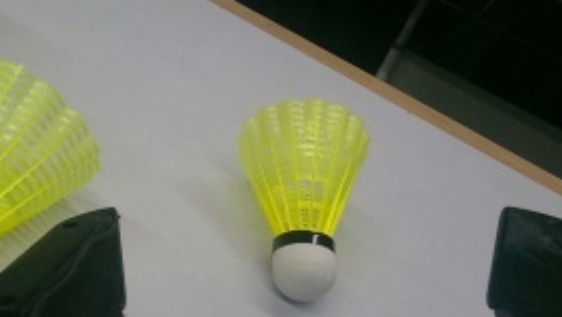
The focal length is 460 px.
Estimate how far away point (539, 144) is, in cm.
153.7
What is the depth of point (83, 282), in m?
0.074
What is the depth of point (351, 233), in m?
0.241
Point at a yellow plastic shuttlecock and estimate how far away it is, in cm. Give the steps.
Location: (305, 138)
Edges: (272, 263), (314, 100)
Size in pixels = √((314 − 272)² + (263 − 100)²) = 168 px
True size ≈ 7.2 cm
Depth = focal length × true size / size in pixels = 460 × 7.2 / 168 = 19.7 cm
